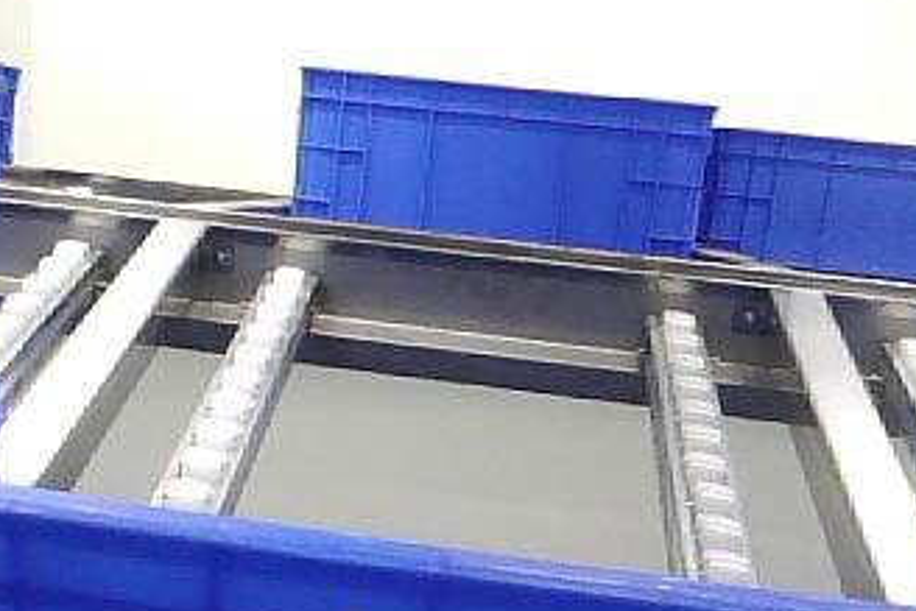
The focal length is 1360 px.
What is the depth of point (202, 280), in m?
1.02
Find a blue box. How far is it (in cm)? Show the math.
Location: (571, 168)
Edge pixels: (298, 143), (701, 182)
Span in the image = √((701 − 298)² + (182 − 143)²) = 405 px
True span ≈ 37.4 cm
Distance = focal length × true span / span in the image = 1360 × 37.4 / 405 = 125.6 cm
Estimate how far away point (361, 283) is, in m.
1.01
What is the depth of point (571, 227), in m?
1.28
